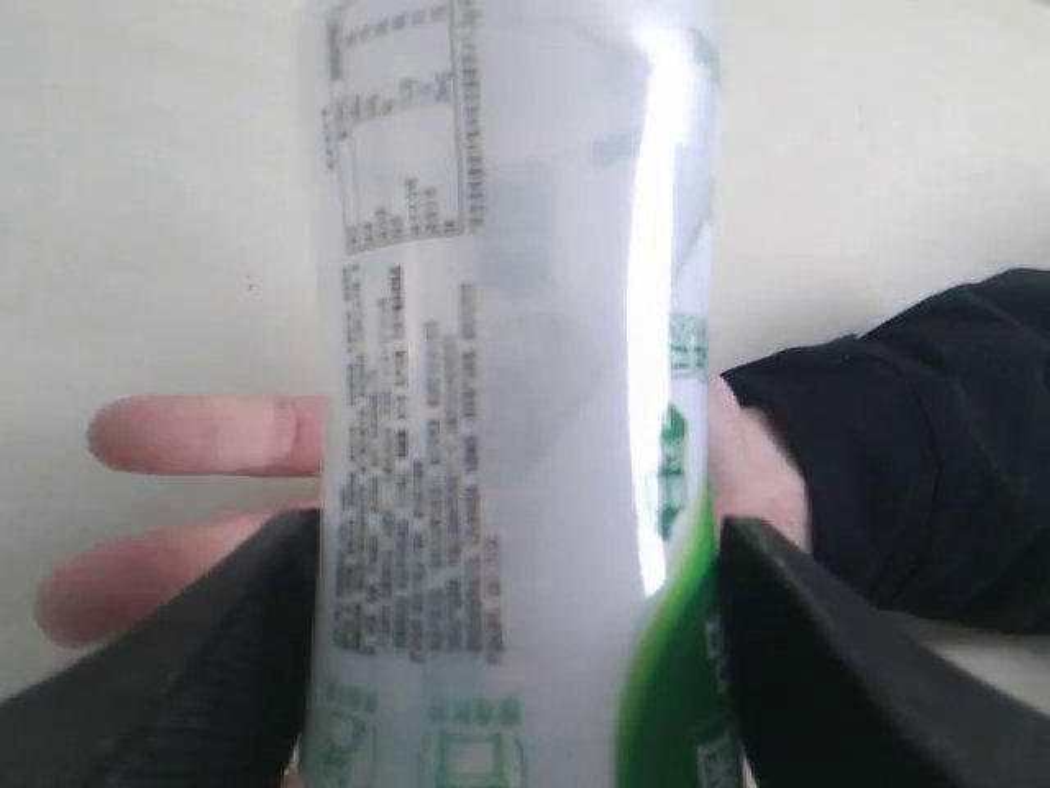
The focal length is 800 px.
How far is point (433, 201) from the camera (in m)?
0.106
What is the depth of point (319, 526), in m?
0.111
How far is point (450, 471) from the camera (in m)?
0.102
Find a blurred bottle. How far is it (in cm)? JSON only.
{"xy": [494, 412], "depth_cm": 10.3}
